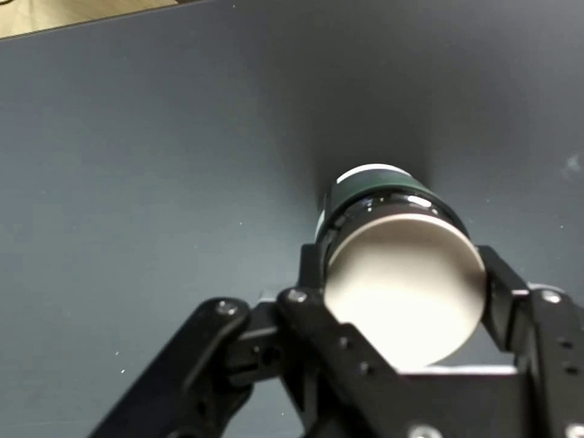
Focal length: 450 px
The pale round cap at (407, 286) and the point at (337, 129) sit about 136 mm from each other.
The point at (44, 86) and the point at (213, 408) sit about 245 mm from each other.
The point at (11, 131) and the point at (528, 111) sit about 305 mm from each other.
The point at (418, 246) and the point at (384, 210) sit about 17 mm from each other.
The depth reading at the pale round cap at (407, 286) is 146 mm.
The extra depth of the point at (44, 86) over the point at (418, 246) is 130 mm.
